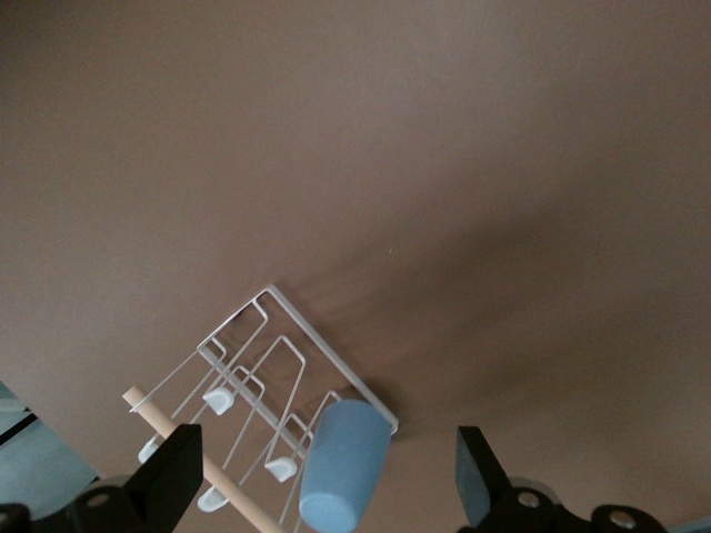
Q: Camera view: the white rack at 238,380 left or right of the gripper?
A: left
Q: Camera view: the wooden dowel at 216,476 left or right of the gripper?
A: left
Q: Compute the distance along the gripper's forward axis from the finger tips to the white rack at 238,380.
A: ~360 millimeters
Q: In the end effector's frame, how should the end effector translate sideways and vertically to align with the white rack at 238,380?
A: 140 millimeters left and 105 millimeters down
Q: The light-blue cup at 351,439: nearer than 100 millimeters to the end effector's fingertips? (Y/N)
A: N
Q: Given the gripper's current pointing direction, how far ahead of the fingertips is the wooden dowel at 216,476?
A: ~181 millimeters
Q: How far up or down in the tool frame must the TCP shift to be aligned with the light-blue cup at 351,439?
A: 117 millimeters down
